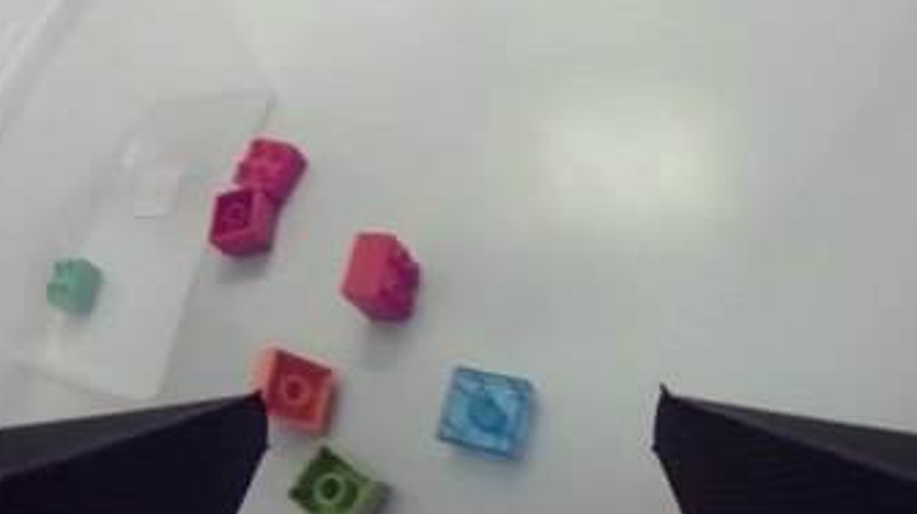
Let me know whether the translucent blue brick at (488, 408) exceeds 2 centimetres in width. yes
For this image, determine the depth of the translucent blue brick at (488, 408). I'd say 0.244 metres.
